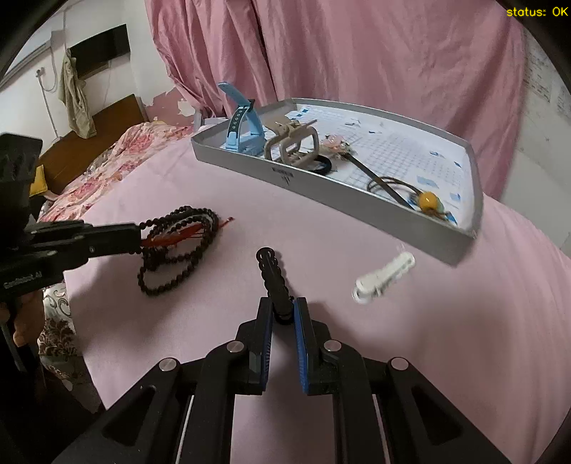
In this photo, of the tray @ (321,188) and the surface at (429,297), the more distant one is the tray @ (321,188).
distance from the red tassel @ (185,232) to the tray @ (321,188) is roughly twelve centimetres
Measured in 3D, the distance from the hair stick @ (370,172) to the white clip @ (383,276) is thirteen centimetres.
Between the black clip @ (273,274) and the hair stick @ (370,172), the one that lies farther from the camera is the hair stick.
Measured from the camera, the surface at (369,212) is sixteen centimetres away.
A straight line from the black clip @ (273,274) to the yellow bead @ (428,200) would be fourteen centimetres long.
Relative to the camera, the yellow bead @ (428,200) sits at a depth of fifteen centimetres.
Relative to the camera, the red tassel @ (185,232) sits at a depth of eighteen centimetres.
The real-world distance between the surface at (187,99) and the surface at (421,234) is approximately one hundred twenty-nine centimetres.
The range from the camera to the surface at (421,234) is thirteen centimetres.
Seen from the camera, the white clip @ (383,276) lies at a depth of thirteen centimetres.
